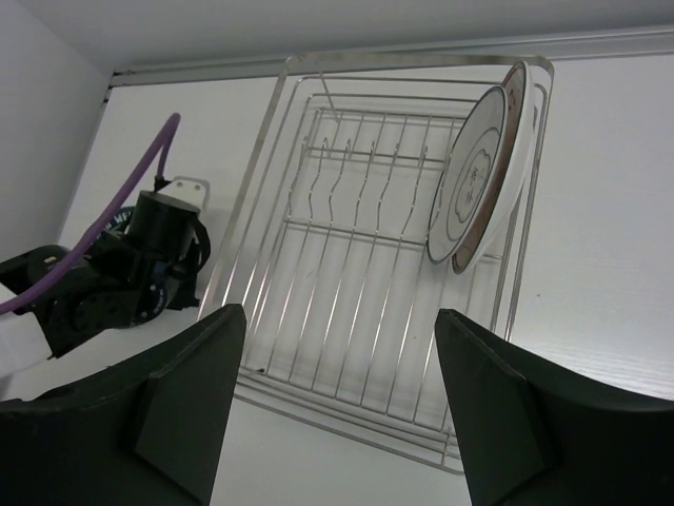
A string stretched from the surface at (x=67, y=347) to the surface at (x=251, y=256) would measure eleven inches.
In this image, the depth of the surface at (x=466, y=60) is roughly twenty-one inches.
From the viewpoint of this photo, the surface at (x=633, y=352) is sixteen inches away.
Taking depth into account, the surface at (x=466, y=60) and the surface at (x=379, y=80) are five inches apart.
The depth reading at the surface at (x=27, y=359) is twelve inches.
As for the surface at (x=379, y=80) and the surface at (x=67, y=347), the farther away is the surface at (x=379, y=80).
